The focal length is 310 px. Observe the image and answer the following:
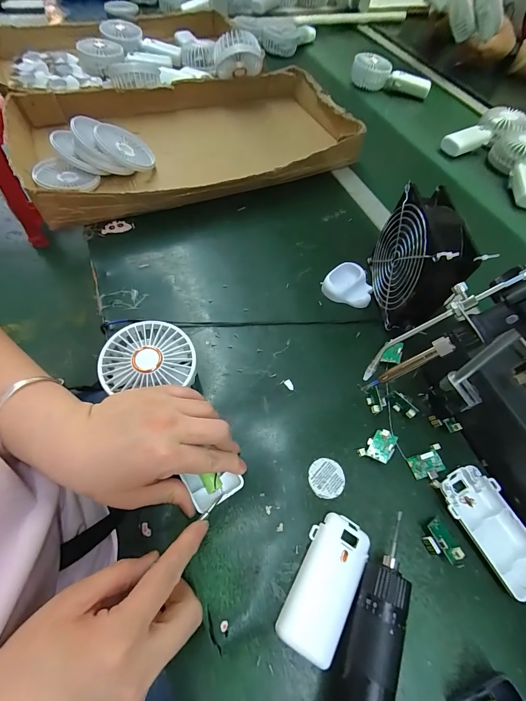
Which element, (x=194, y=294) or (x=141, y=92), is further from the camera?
(x=141, y=92)

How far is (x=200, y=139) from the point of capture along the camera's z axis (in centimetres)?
55.3

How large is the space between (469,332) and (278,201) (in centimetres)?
39.0

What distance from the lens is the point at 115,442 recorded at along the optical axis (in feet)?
0.729

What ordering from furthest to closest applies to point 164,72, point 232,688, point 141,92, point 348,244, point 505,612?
point 164,72
point 141,92
point 348,244
point 505,612
point 232,688

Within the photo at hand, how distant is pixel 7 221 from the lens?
1477mm

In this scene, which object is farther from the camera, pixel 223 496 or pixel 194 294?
pixel 194 294

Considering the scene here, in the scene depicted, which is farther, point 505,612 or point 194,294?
point 194,294

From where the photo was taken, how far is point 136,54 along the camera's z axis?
0.640m

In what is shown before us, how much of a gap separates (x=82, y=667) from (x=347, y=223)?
0.527 metres

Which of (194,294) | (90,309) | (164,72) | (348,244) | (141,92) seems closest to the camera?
(194,294)

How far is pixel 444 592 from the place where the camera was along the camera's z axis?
0.248m

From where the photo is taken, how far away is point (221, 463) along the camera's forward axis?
25.4 cm

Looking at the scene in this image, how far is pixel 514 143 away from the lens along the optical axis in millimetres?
565

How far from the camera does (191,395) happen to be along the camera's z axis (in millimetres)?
270

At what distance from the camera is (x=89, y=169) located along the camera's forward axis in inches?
17.65

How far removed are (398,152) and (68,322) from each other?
1228 mm

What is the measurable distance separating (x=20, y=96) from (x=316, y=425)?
666 millimetres

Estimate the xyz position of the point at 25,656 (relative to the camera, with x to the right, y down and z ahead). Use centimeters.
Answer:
(-12.6, 16.2, 16.4)

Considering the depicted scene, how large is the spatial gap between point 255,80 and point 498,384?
704 mm

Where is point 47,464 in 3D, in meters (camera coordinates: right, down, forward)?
(-0.154, 0.082, 0.220)

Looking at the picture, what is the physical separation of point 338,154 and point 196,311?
35.8 centimetres

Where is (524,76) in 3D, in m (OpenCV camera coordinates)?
(0.674, -0.707, 0.788)
